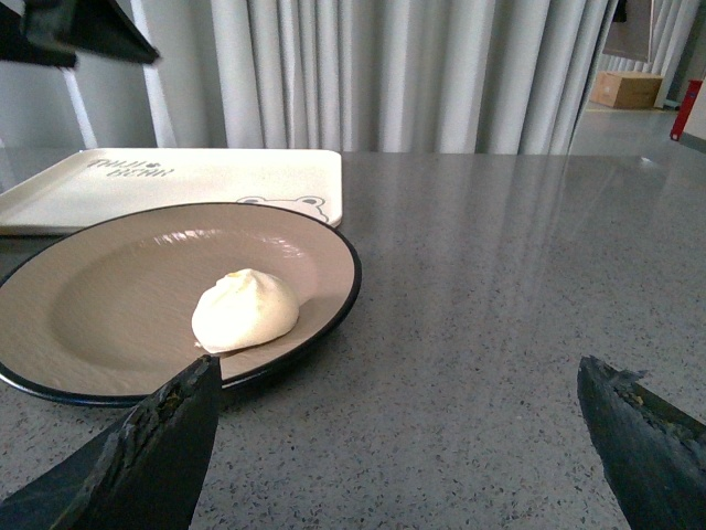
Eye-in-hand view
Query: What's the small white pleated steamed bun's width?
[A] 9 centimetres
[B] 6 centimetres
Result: [B]
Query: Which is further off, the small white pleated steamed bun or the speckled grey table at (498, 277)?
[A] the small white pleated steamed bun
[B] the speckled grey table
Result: [B]
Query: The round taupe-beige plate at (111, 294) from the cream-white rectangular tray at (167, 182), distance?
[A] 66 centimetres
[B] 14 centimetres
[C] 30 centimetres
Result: [C]
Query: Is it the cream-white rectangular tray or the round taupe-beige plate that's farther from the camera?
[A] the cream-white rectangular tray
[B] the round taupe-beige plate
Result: [A]
